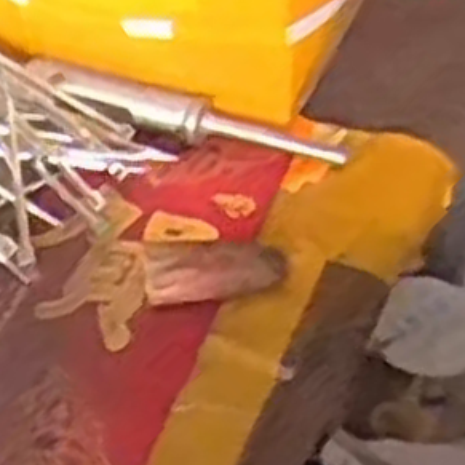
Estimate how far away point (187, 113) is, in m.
0.455
